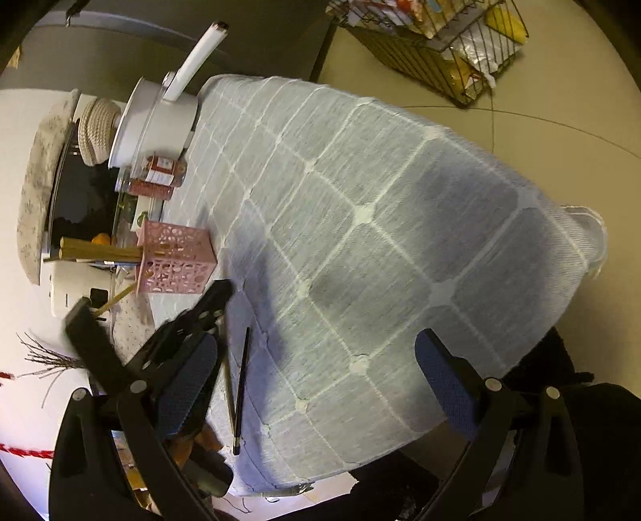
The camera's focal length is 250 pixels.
Along the viewing direction, how far away is the surface at (298, 55)? Answer in a sentence.
That's 555 mm.
How far would I have to move to get from the surface at (354, 320) to the white pot @ (156, 120) in a straight line? Tell me briefly.
Roughly 530 mm in a straight line.
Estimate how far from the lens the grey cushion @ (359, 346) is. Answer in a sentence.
I can't spot any grey cushion.
